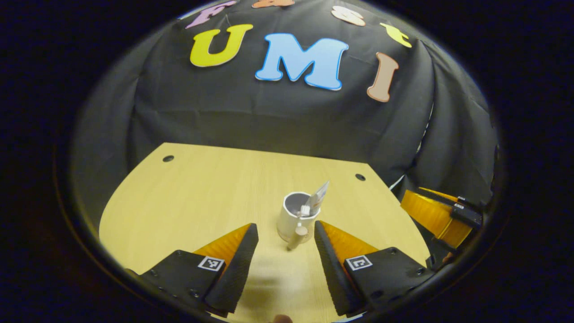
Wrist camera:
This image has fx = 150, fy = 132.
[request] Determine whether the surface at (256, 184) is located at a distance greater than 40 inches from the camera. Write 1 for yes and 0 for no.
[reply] 0
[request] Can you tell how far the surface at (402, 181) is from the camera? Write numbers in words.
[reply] thirty-two inches
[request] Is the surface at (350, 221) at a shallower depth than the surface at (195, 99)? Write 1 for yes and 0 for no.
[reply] 1
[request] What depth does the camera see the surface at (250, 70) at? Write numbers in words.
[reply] nineteen inches
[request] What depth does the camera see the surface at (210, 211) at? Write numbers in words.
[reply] fourteen inches
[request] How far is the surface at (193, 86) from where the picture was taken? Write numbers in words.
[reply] nineteen inches
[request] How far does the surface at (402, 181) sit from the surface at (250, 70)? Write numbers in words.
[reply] forty-nine inches
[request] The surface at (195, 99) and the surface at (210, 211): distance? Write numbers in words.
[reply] twenty-three inches
